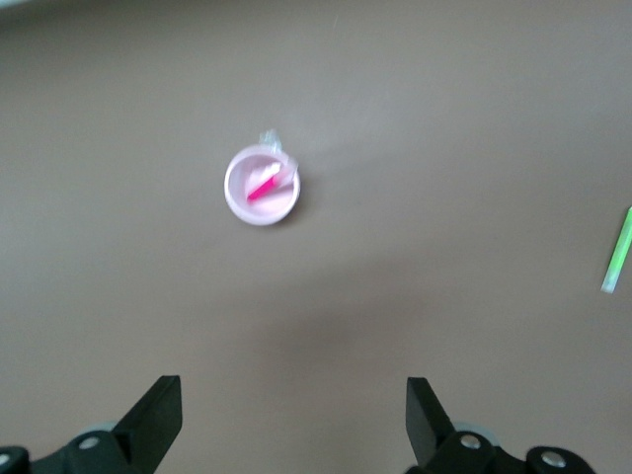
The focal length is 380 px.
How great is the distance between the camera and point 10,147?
0.558m

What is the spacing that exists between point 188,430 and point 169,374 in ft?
0.324

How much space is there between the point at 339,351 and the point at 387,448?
0.181m

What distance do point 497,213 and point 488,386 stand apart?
267mm

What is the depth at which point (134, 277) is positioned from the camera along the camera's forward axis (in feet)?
1.916

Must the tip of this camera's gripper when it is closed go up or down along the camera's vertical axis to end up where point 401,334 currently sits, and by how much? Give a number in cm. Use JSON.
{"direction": "down", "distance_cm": 8.0}

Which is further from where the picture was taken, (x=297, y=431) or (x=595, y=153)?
(x=297, y=431)

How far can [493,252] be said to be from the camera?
22.13 inches

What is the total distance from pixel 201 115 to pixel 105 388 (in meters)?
0.457

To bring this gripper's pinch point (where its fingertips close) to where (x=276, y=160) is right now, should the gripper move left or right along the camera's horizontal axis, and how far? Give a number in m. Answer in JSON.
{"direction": "left", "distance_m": 0.048}

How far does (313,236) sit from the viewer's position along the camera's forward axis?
1.858 feet

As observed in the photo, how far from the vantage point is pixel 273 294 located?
581mm

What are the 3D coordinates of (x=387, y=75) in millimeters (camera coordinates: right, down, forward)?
(95, -230, 529)

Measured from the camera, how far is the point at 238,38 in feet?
1.748

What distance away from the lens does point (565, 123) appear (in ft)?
1.720

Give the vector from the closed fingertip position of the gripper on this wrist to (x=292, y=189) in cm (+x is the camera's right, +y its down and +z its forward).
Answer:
(-2.6, -13.5, 36.8)

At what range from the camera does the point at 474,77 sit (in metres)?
0.523

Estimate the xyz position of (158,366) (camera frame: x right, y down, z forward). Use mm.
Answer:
(-254, 199, 601)

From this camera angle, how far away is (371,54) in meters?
0.526

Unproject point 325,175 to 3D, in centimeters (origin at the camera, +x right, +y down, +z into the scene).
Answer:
(0.9, -9.5, 55.0)

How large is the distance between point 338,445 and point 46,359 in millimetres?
484

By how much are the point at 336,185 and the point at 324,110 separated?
106 mm

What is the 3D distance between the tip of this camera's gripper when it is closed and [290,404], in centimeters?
48.4
